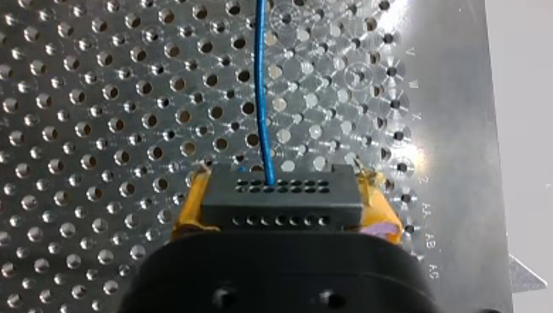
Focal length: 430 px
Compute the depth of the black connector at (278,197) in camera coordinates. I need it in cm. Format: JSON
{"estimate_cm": 11}
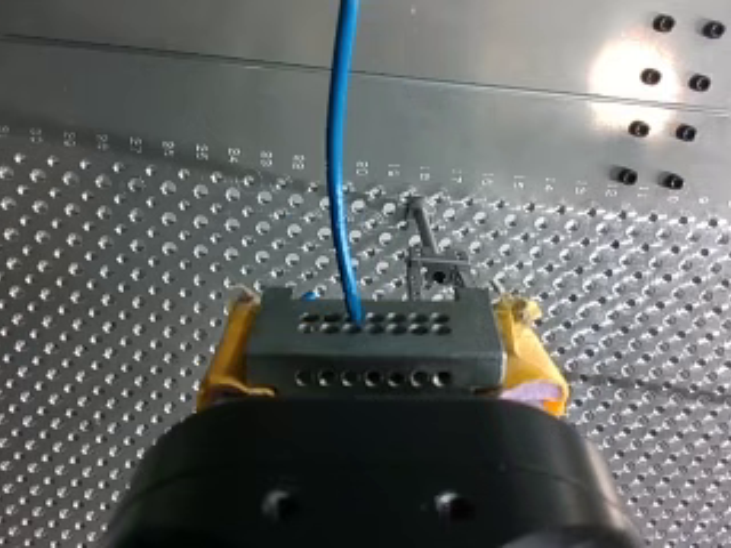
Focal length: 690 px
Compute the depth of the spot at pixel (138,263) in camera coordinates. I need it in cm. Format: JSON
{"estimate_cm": 48}
